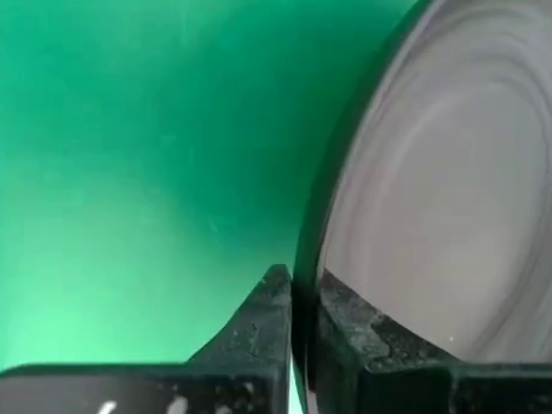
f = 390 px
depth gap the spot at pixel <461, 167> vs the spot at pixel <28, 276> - 2.1 centimetres
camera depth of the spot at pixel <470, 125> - 14.1 centimetres
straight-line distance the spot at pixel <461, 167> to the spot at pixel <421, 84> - 4.1 centimetres
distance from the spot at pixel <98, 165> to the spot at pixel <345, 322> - 9.5 centimetres
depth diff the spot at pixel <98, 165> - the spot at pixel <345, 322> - 5.5 centimetres
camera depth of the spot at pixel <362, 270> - 13.3 centimetres
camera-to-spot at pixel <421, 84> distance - 12.2 centimetres
